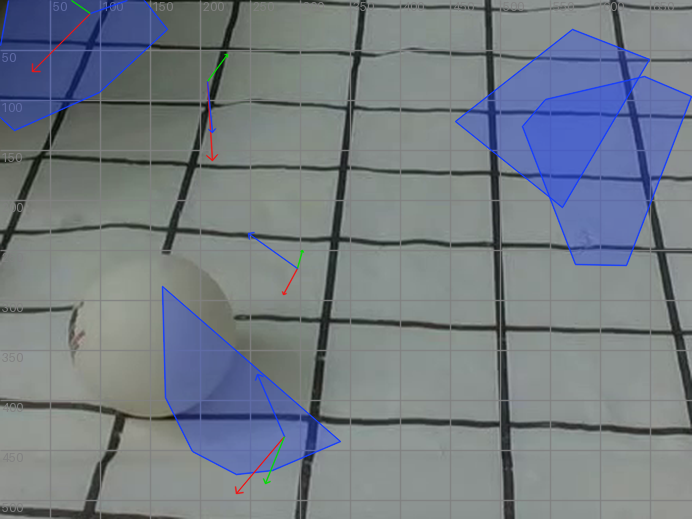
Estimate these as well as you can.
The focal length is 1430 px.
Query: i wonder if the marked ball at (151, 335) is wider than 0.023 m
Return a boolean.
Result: True
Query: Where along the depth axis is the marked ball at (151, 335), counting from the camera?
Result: 0.339 m.
